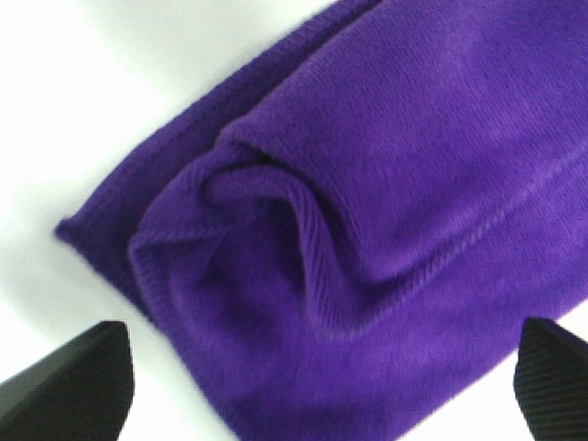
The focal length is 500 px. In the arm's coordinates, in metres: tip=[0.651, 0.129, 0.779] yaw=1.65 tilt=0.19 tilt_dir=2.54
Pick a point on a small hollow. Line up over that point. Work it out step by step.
Small hollow: at (272, 220)
Where the gripper would land: (304, 285)
Offset right in the image ≈ -0.009 m
Offset up in the image ≈ 0.020 m
Image right, in the arm's axes = (cos(yaw), sin(yaw)) = (cos(1.65), sin(1.65)) = (-0.079, 0.997)
Image up, in the arm's axes = (-sin(yaw), cos(yaw)) = (-0.997, -0.079)
Move = offset right × image right + offset up × image up = -0.009 × (-0.079, 0.997) + 0.020 × (-0.997, -0.079) = (-0.019, -0.011) m
Goal = tip + move = (0.651, 0.129) + (-0.019, -0.011) = (0.632, 0.118) m
Length of the move = √((-0.019)² + (-0.011)²) = 0.022 m
Already lined up (within 0.02 m)? 0.022 ≥ 0.02, so no
